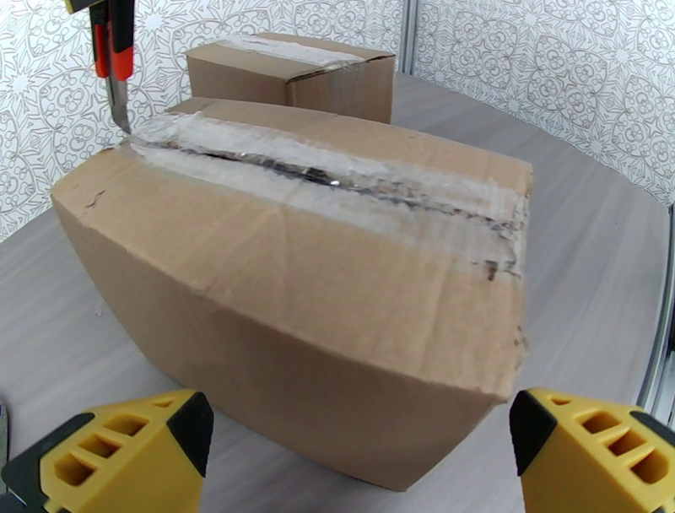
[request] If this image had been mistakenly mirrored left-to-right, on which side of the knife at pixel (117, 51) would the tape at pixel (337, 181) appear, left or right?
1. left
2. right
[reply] 1.
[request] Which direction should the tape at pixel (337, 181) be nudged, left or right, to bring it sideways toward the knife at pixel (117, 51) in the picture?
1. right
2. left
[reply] 2.
